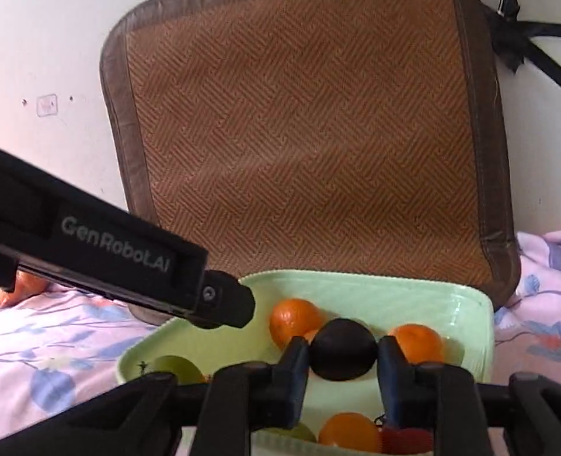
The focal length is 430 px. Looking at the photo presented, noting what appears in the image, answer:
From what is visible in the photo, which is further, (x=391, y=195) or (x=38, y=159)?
(x=38, y=159)

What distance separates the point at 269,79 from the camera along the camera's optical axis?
0.386 metres

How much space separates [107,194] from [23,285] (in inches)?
5.77

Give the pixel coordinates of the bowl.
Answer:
(478,330)

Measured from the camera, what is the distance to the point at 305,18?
1.188 ft

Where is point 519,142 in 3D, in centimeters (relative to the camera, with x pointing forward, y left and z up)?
(37.4, -23.0, 8.6)

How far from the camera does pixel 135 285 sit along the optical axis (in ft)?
0.344

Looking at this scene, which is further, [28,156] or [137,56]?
[28,156]

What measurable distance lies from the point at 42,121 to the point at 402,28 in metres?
0.407

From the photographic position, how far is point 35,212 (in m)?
0.087

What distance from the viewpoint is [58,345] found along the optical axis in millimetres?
327

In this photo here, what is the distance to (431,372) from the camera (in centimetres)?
9.1

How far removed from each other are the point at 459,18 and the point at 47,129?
455 millimetres

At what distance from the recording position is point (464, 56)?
34.3 centimetres

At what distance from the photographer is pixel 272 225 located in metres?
0.414

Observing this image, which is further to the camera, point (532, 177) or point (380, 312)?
point (532, 177)

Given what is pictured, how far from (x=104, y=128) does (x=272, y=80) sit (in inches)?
7.71

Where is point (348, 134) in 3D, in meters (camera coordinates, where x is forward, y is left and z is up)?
(0.382, -0.060, 0.084)
